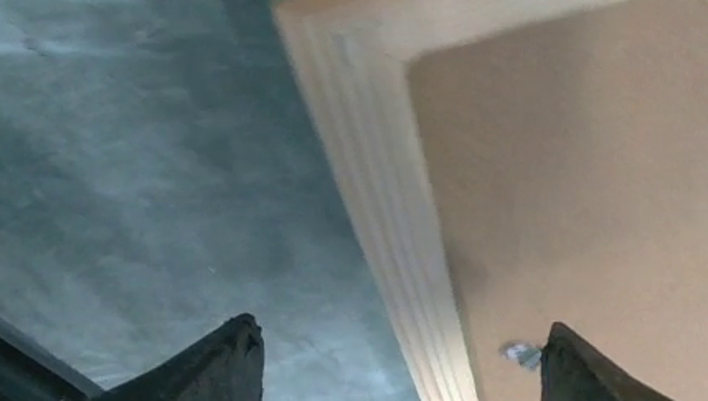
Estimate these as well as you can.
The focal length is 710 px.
Tell me which of the spot at pixel (101, 150) and the spot at pixel (378, 396) sits nearer to the lens. Answer in JSON. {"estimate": "spot at pixel (101, 150)"}
depth of the spot at pixel (273, 220)
Use cm. Round it. Answer in JSON. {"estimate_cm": 16}
hey which is further back, the spot at pixel (424, 210) or the spot at pixel (342, 119)
Answer in JSON. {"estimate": "spot at pixel (424, 210)"}
